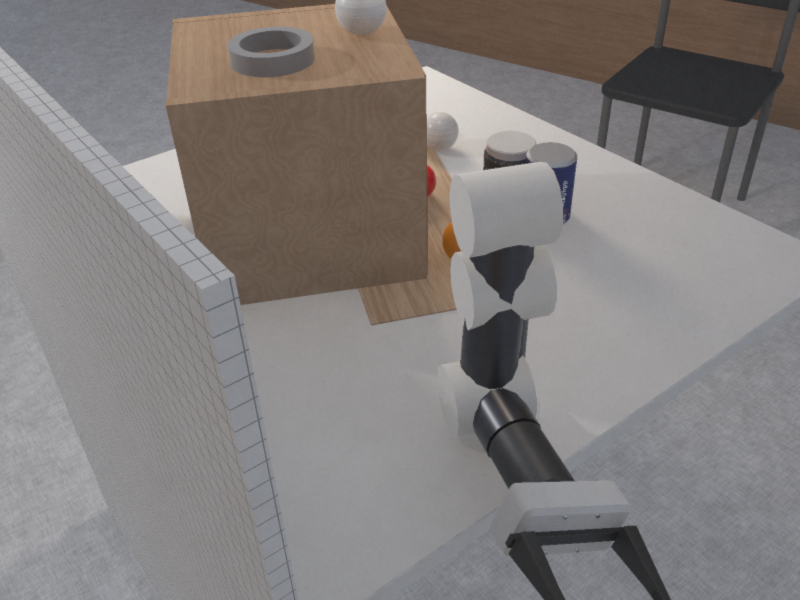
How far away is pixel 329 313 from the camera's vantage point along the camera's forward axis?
1.058m

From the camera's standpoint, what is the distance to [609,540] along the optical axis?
2.271ft

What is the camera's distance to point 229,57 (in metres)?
0.964

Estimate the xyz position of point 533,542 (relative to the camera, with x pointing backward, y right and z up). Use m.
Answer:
(-0.638, 0.107, -0.195)

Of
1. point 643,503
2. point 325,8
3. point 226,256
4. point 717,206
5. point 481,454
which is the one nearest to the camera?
point 481,454

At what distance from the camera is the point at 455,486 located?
82.7 centimetres

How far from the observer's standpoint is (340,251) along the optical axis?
1052 millimetres

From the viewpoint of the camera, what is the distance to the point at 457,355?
98.6 centimetres

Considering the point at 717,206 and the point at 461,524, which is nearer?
the point at 461,524

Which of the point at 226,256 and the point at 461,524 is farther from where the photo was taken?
the point at 226,256

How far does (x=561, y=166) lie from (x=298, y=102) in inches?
16.35

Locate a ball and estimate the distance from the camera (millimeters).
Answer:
(441, 131), 1357 millimeters

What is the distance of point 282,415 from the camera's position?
0.914 meters

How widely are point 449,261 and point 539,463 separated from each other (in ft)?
1.575

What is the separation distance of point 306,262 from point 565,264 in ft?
1.209

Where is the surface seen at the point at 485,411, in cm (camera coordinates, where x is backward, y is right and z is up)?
(-76.9, 8.3, -10.8)

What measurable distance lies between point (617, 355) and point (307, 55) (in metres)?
0.526

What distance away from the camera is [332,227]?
40.42 inches
